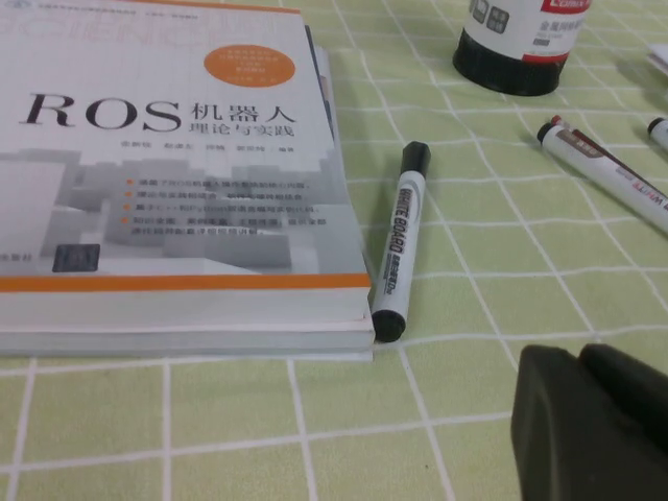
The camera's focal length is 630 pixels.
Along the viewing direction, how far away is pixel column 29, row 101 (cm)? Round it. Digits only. 31
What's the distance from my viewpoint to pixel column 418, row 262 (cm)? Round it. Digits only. 31
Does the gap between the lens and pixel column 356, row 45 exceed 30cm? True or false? true
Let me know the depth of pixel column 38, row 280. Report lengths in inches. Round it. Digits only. 9
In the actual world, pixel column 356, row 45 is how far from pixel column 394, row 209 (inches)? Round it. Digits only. 9
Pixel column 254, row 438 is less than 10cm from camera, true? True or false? false
